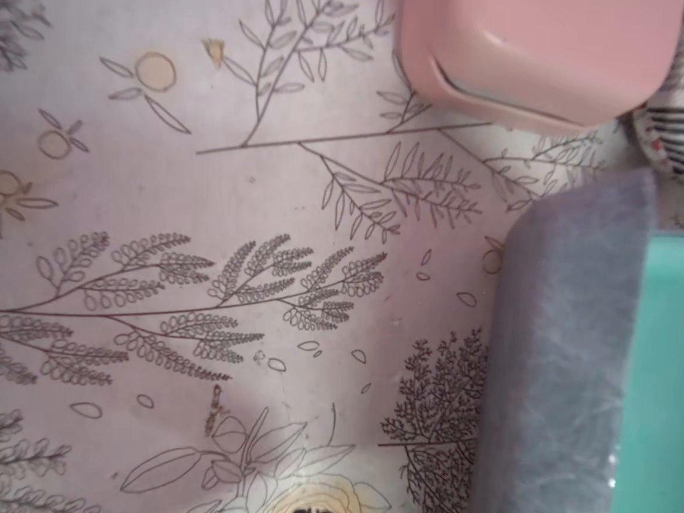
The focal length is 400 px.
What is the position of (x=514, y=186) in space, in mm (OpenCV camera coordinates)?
(55, -20, 133)

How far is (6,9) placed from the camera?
0.09 m

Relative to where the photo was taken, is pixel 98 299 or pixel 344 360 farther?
pixel 344 360

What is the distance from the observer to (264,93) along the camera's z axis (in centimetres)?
10.5

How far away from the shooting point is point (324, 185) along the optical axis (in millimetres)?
111

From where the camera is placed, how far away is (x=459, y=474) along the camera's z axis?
0.427 ft

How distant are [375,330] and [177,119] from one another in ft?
0.24

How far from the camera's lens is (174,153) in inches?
3.85

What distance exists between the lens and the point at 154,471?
9.7 cm

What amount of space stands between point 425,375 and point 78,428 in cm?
9.7

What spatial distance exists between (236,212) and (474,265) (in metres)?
0.08

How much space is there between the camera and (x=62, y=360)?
90 millimetres

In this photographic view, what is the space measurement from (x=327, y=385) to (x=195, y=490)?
0.04 meters

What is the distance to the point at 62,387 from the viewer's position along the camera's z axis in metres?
0.09

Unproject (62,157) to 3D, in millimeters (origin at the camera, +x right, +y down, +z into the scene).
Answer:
(-63, -21, 90)

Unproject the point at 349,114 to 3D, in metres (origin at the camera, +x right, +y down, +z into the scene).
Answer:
(0.002, -0.036, 0.113)

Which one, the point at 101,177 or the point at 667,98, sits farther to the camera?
the point at 667,98

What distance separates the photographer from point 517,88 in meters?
0.10

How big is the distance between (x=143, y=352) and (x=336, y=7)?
97 millimetres

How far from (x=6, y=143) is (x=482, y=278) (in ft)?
0.43
